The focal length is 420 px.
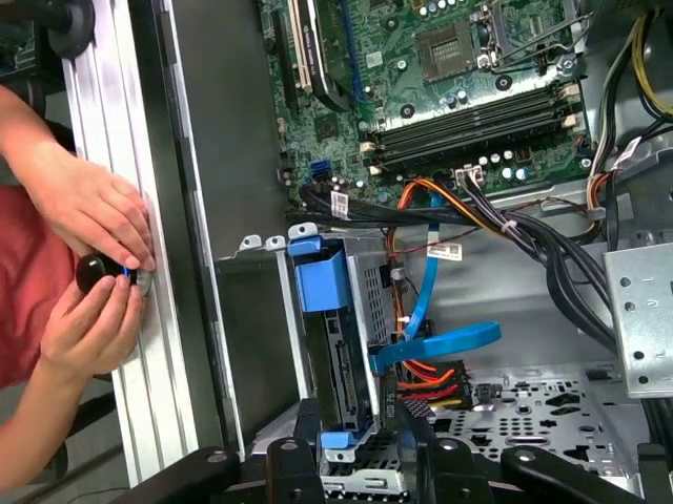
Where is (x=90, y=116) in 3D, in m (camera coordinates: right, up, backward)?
(-0.297, 0.172, -0.506)

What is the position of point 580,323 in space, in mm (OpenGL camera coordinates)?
(124, -34, -208)

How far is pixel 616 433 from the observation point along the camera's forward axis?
21.0cm

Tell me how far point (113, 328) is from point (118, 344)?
23 millimetres

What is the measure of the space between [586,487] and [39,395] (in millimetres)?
581

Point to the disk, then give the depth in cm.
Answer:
(334,348), 22.7 cm

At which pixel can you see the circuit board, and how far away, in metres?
(452, 95), 0.327 metres

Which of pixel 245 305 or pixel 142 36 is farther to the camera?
pixel 245 305

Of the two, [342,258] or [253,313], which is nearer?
[342,258]

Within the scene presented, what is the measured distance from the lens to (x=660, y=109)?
25.4 cm

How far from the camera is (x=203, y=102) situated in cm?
26.2

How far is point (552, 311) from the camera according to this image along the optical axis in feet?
1.06

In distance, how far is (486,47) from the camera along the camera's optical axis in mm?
315

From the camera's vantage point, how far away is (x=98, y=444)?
1460 mm

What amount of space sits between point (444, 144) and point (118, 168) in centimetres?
38.1

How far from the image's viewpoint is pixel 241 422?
24.1cm

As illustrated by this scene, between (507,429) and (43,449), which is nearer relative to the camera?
(507,429)

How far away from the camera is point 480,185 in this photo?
12.24 inches

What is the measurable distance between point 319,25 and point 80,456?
68.56 inches
